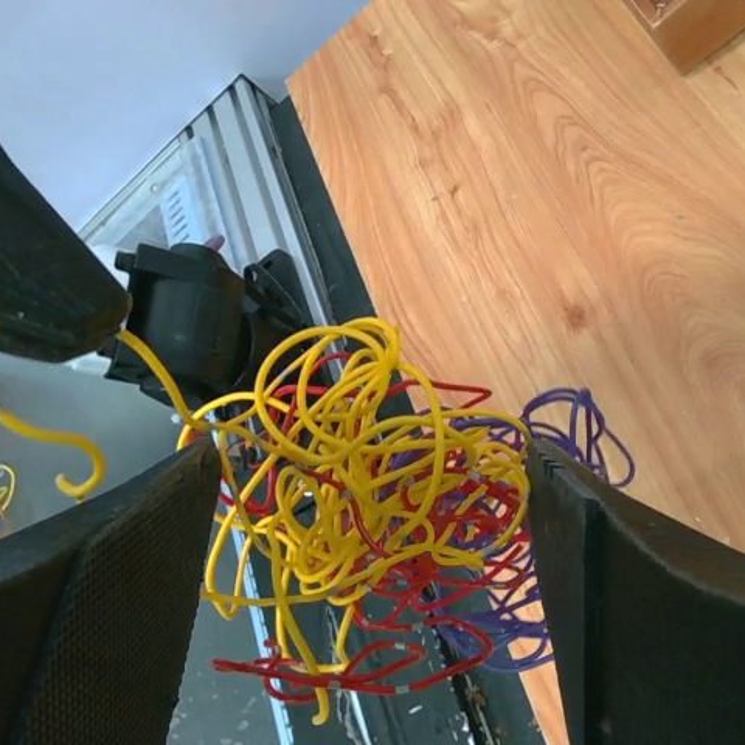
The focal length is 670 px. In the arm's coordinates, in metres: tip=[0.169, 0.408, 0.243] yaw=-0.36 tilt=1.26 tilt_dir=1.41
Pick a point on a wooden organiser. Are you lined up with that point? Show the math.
Wooden organiser: pixel (683, 31)
Spot straight below the gripper: (373, 456)
Offset right in the image ≈ 0.068 m
Offset up in the image ≈ 0.254 m
Image right, in the arm's axes = (cos(yaw), sin(yaw)) = (cos(-0.36), sin(-0.36)) = (0.936, -0.352)
Image up, in the arm's axes = (-sin(yaw), cos(yaw)) = (0.352, 0.936)
Move = offset right × image right + offset up × image up = 0.068 × (0.936, -0.352) + 0.254 × (0.352, 0.936) = (0.153, 0.214) m
Goal = tip + move = (0.169, 0.408) + (0.153, 0.214) = (0.322, 0.622) m
Distance to move = √(0.153² + 0.214²) = 0.263 m
Lined up (within 0.02 m)? 0.263 ≥ 0.02, so no
